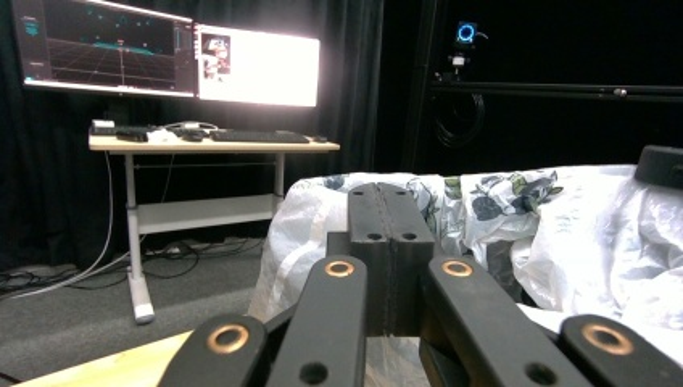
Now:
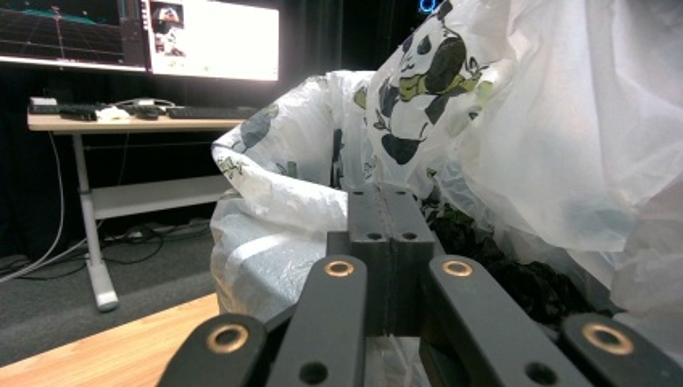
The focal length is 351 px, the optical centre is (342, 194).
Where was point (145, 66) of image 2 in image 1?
[194, 92]
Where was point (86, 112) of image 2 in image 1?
[139, 133]
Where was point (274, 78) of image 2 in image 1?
[312, 104]
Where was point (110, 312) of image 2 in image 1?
[146, 324]
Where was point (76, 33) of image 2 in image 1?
[136, 62]
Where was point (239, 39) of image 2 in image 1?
[280, 67]
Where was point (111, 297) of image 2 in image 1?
[148, 310]
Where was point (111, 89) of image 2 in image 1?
[162, 113]
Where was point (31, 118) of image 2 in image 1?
[92, 139]
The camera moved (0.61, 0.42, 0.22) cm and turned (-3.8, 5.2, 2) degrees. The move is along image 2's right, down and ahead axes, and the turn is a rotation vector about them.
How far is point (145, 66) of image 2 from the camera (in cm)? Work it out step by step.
Match in image 1: (194, 92)
Lens distortion: small
With the camera's turn undone = (194, 92) rotated by (3.8, -5.2, -2) degrees = (147, 67)
Parallax in x = 147 - 145 = 2 px, too small to triangulate
Depth by eye ≈ 152.6 cm
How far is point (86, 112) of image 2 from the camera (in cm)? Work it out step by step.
Match in image 1: (139, 133)
Lens distortion: small
With the camera's turn undone = (139, 133) rotated by (3.8, -5.2, -2) degrees = (88, 112)
Parallax in x = 88 - 86 = 2 px, too small to triangulate
Depth by eye ≈ 120.2 cm
